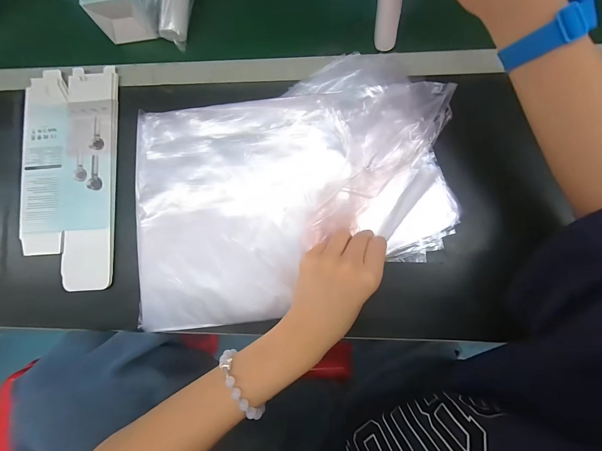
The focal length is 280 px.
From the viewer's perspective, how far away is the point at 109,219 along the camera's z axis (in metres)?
0.33

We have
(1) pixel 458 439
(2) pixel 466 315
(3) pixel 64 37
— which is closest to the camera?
(1) pixel 458 439

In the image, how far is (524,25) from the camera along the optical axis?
8.57 inches

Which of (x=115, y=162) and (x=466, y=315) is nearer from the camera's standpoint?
(x=466, y=315)

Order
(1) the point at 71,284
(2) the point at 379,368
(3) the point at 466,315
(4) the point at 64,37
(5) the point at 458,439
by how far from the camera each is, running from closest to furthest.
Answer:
(5) the point at 458,439, (3) the point at 466,315, (1) the point at 71,284, (2) the point at 379,368, (4) the point at 64,37

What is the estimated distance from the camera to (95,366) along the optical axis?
0.25m

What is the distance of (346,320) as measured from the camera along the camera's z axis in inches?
9.56

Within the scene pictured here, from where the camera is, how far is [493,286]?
28.7 cm

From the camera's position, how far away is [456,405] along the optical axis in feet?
0.83

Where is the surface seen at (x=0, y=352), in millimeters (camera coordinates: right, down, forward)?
(-1116, 471, 1021)

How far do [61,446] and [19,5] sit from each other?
0.59 m

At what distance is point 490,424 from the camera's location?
21.9 cm

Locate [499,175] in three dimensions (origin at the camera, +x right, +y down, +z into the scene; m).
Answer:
(0.227, -0.057, 0.314)

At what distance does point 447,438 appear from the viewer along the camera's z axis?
0.800 ft

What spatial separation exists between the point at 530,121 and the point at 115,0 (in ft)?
1.52

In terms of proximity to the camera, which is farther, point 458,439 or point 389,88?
point 389,88

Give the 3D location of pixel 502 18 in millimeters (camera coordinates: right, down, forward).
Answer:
(164, -169, 225)

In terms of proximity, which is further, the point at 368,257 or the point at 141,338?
the point at 141,338

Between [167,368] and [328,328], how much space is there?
0.20 metres

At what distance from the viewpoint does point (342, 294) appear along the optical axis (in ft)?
0.78

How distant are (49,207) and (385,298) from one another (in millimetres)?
434

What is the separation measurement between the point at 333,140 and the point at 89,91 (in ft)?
1.05

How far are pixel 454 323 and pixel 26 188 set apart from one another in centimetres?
53.5
